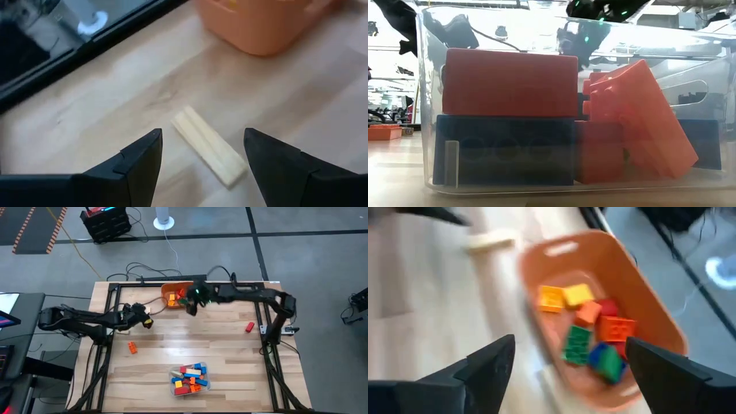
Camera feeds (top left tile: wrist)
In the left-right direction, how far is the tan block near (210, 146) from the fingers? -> right: 0.4 inches
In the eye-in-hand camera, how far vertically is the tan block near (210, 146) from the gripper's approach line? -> down: 1.3 inches
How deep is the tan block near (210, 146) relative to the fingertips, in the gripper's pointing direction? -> approx. 1.7 inches
